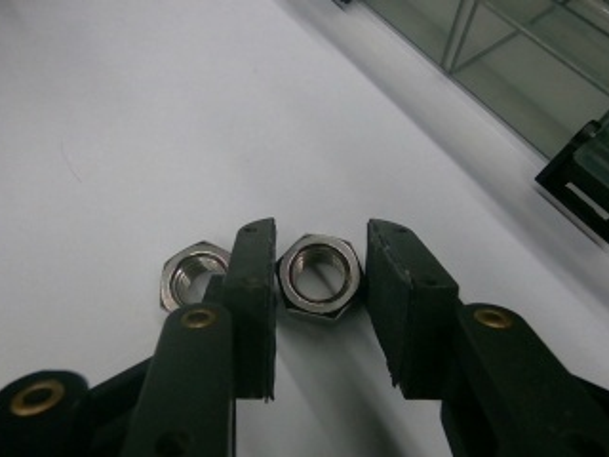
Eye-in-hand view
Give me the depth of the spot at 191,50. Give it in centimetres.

roughly 15.4 centimetres

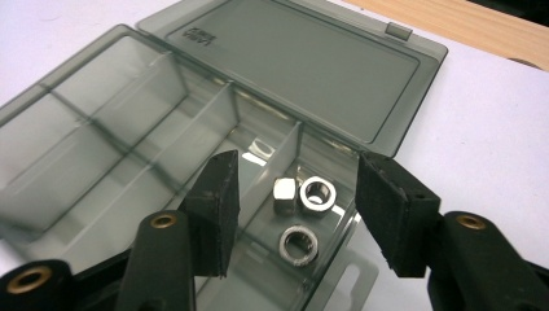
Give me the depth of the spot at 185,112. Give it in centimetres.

roughly 20.6 centimetres

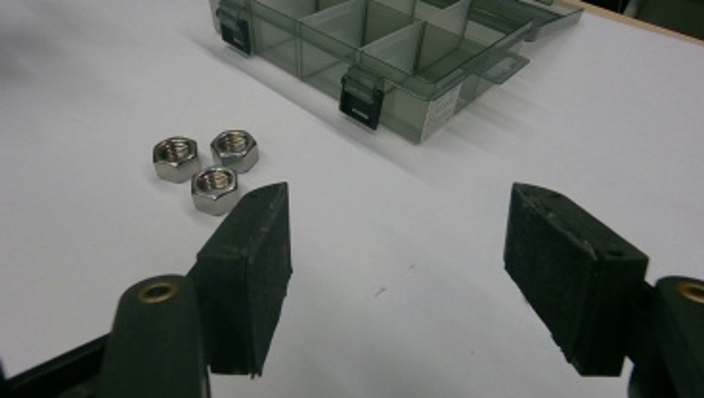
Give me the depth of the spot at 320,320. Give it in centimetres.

roughly 16.6 centimetres

